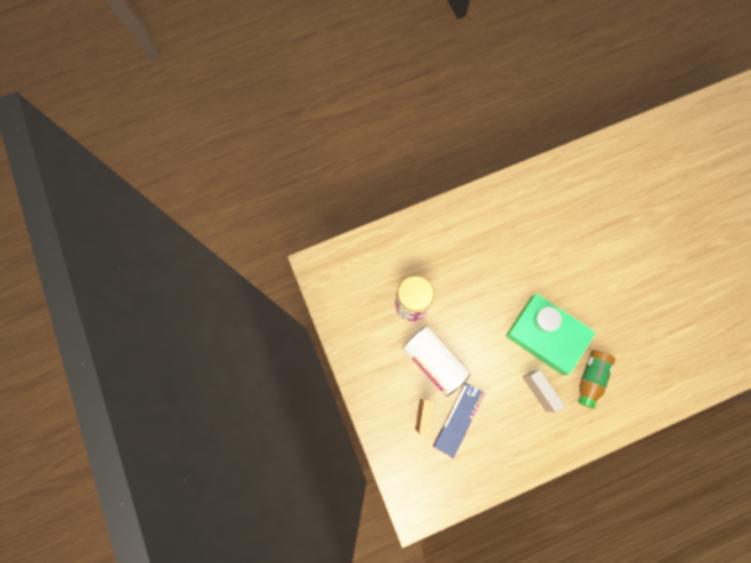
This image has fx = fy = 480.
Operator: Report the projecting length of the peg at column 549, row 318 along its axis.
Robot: Around 2.9 centimetres.
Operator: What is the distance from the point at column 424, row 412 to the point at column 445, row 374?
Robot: Around 9.0 centimetres.
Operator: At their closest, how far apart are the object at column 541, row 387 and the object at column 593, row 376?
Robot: Around 3.7 centimetres.
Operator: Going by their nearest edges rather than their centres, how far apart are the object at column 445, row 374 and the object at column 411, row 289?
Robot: Around 1.7 centimetres.
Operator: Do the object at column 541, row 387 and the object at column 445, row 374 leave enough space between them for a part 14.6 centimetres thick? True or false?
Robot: False.
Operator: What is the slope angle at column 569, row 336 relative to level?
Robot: Around 0°.
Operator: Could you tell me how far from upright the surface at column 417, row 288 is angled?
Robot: Around 90°.
